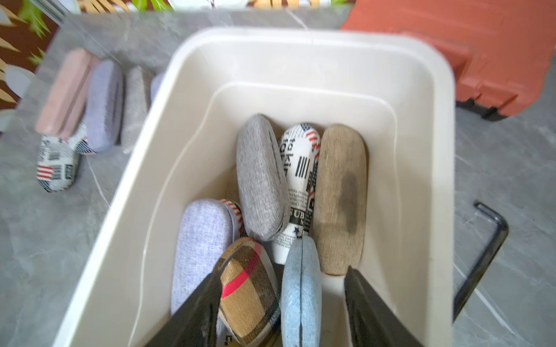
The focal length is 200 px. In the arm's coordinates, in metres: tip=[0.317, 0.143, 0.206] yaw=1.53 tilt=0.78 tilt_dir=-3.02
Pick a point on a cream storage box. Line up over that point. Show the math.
Cream storage box: at (421, 125)
Going straight down, the gripper lands at: (290, 266)
Offset right in the picture ≈ 0.100 m
Offset up in the picture ≈ 0.094 m
Picture right, in the arm's axes = (cos(yaw), sin(yaw)) = (cos(1.53), sin(1.53)) = (0.041, 0.999)
Picture up, in the arm's axes = (-sin(yaw), cos(yaw)) = (-0.999, 0.041)
Move = offset right * picture right + offset up * picture up = 0.100 * (0.041, 0.999) + 0.094 * (-0.999, 0.041) = (-0.090, 0.104) m
New position = tip + move = (0.317, 0.143) + (-0.090, 0.104) = (0.227, 0.247) m
Distance to move = sqrt((-0.090)^2 + 0.104^2) = 0.138 m
Already lined up (within 0.02 m)? 0.138 >= 0.02, so no
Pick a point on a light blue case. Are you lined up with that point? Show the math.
Light blue case: at (300, 294)
Going straight down, the gripper lands at: (290, 266)
Offset right in the picture ≈ 0.008 m
Offset up in the picture ≈ -0.019 m
Picture right, in the arm's axes = (cos(yaw), sin(yaw)) = (cos(1.53), sin(1.53)) = (0.041, 0.999)
Picture up, in the arm's axes = (-sin(yaw), cos(yaw)) = (-0.999, 0.041)
Move = offset right * picture right + offset up * picture up = 0.008 * (0.041, 0.999) + (-0.019) * (-0.999, 0.041) = (0.019, 0.007) m
New position = tip + move = (0.317, 0.143) + (0.019, 0.007) = (0.336, 0.150) m
Distance to move = sqrt(0.019^2 + 0.007^2) = 0.02025 m
Lined up (within 0.02 m)? 0.02025 >= 0.02, so no
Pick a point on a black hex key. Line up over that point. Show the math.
Black hex key: at (484, 255)
Going straight down, the gripper lands at: (290, 266)
Offset right in the picture ≈ 0.235 m
Offset up in the picture ≈ 0.003 m
Picture right, in the arm's axes = (cos(yaw), sin(yaw)) = (cos(1.53), sin(1.53)) = (0.041, 0.999)
Picture up, in the arm's axes = (-sin(yaw), cos(yaw)) = (-0.999, 0.041)
Move = offset right * picture right + offset up * picture up = 0.235 * (0.041, 0.999) + 0.003 * (-0.999, 0.041) = (0.007, 0.235) m
New position = tip + move = (0.317, 0.143) + (0.007, 0.235) = (0.324, 0.378) m
Distance to move = sqrt(0.007^2 + 0.235^2) = 0.235 m
Already lined up (within 0.02 m)? 0.235 >= 0.02, so no
